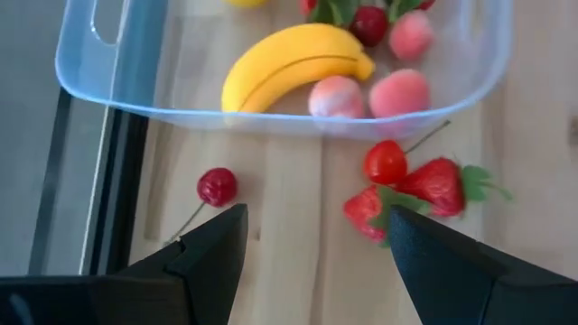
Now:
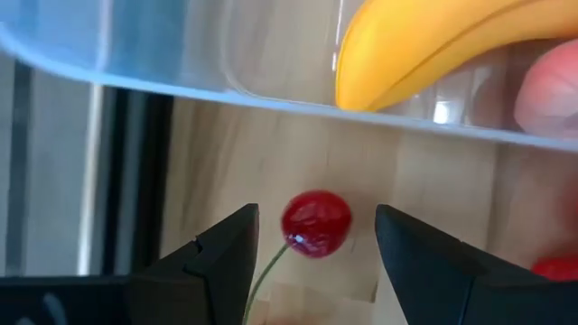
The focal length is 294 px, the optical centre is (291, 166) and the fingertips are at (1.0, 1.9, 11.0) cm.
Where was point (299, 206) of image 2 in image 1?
[206, 177]
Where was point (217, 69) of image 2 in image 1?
[168, 101]
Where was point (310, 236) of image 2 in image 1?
[211, 192]
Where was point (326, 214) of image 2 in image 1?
[220, 180]
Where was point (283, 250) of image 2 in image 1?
[202, 205]
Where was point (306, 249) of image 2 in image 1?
[210, 201]
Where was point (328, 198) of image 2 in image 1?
[222, 171]
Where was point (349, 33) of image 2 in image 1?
[227, 78]
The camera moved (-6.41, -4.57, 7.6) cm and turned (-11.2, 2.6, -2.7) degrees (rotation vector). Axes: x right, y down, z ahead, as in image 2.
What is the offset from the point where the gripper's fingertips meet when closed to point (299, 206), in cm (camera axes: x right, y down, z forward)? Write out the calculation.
In image 1: (206, 177)
Lens distortion: small
Without the rotation = (206, 177) rotated by (11.2, -2.6, 2.7) degrees = (191, 114)
Shift in x = 191 - 299 = -108 px
Pixels from centre = 191 - 291 = -100 px
Depth = (focal length * move right - pixels from centre * move ahead) / shift = (294 * (-6.41) - (-100) * 7.6) / (-108) = (-1884.54 - (-760)) / (-108) = -1124.54 / (-108) = 10.4 cm
Right of the camera = (x - centre x) * depth / focal length = (299 - 291) * 10.4 / 294 = 0.3 cm
Down from the camera = (y - centre y) * depth / focal length = (206 - 166) * 10.4 / 294 = 1.4 cm
Offset = (right, down, depth) - fingertips = (0.3, 1.4, 10.4) - (1.0, 1.9, 11.0) = (-0.7, -0.5, -0.6) cm
Between the fingers? yes
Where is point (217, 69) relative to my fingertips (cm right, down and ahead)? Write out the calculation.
In image 1: (168, 101)
Lens distortion: small
Without the rotation = (168, 101) rotated by (11.2, -2.6, 2.7) degrees = (148, 28)
Shift in x = 148 - 217 = -69 px
Pixels from centre = 148 - 291 = -143 px
Depth = (focal length * move right - pixels from centre * move ahead) / shift = (294 * (-6.41) - (-143) * 7.6) / (-69) = (-1884.54 - (-1086.8)) / (-69) = -797.74 / (-69) = 11.6 cm
Right of the camera = (x - centre x) * depth / focal length = (217 - 291) * 11.6 / 294 = -2.9 cm
Down from the camera = (y - centre y) * depth / focal length = (69 - 166) * 11.6 / 294 = -3.8 cm
Offset = (right, down, depth) - fingertips = (-2.9, -3.8, 11.6) - (1.0, 1.9, 11.0) = (-3.9, -5.7, 0.6) cm
Between the fingers? no
